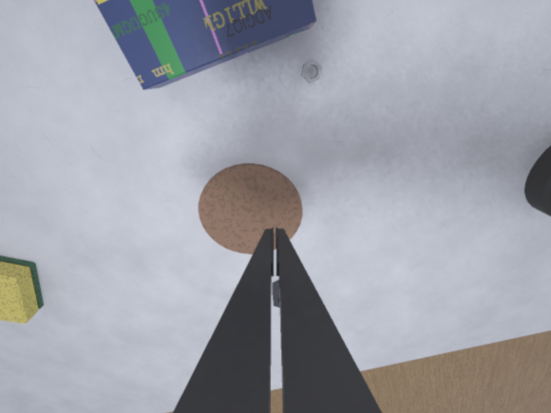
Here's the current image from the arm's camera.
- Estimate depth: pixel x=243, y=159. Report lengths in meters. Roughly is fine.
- roughly 0.20 meters
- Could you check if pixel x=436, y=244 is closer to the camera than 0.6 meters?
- yep
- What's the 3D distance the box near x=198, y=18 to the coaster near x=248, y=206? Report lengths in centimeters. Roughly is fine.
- roughly 14 centimeters
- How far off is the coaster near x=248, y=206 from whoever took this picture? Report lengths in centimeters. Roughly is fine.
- roughly 22 centimeters
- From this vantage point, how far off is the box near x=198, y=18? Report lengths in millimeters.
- roughly 131 millimeters
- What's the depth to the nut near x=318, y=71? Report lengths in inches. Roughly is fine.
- roughly 6 inches
